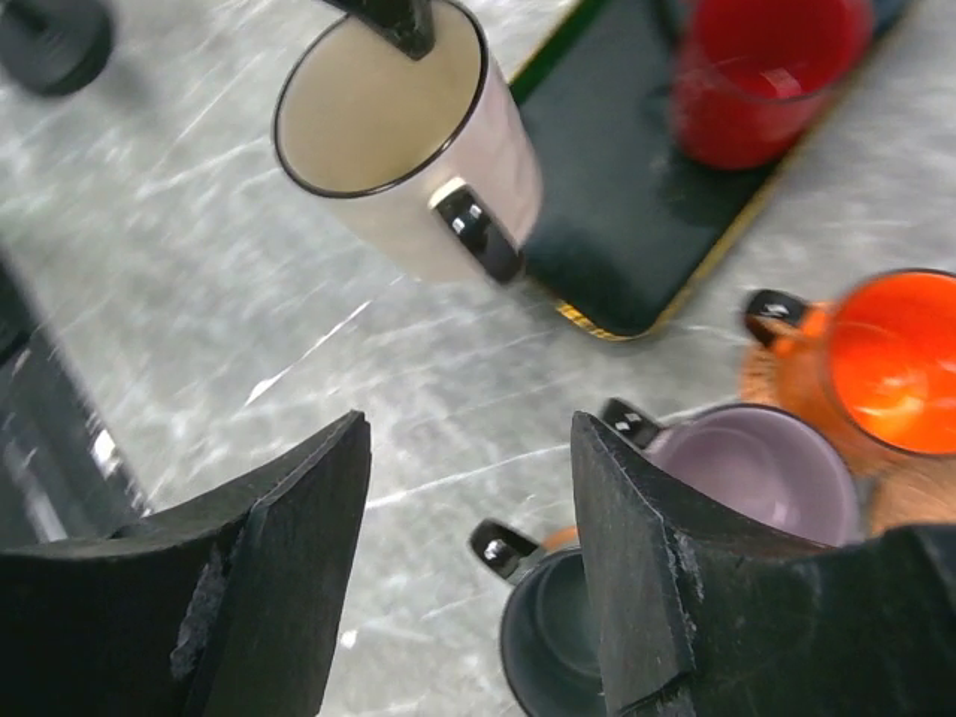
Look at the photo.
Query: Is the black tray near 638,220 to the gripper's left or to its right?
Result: right
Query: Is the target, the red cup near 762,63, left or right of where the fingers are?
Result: right
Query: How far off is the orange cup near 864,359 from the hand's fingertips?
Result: about 0.293 meters
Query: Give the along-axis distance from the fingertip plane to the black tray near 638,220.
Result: about 0.235 meters
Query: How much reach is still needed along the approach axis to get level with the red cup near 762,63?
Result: about 0.293 meters
